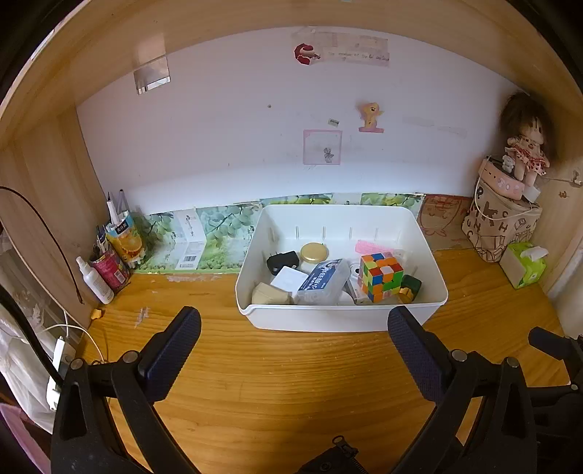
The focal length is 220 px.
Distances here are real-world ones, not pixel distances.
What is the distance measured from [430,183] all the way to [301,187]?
0.296m

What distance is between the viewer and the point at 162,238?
52.4 cm

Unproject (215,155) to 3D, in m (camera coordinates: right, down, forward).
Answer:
(-0.149, -0.170, 0.393)

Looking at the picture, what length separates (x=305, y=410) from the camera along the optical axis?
0.792 ft

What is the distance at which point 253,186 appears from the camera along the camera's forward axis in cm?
43.8

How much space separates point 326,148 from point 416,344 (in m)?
0.381

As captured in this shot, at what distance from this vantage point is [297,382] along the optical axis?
275mm

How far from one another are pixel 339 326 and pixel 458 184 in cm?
44.0

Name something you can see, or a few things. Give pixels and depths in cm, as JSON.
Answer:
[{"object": "white bin", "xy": [343, 321], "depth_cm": 29.8}, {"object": "gold lid", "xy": [314, 252], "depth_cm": 45.1}, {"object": "black plug", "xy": [282, 261], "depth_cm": 42.3}, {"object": "colour cube", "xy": [381, 279], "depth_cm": 31.0}, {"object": "desk", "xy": [292, 383], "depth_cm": 27.5}, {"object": "dark green block", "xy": [411, 286], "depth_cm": 33.7}]

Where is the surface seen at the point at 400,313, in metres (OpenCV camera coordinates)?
(0.053, 0.034, 0.097)

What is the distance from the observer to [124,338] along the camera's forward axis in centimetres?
32.4

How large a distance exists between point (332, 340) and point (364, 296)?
3.52 inches

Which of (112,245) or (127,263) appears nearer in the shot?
(112,245)

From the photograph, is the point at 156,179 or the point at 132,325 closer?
the point at 132,325

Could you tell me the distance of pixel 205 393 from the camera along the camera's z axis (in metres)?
0.262

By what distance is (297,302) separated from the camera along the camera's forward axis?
357 mm

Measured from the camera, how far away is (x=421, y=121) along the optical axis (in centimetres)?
33.5

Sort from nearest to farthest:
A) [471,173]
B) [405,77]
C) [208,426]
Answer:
[208,426] → [405,77] → [471,173]
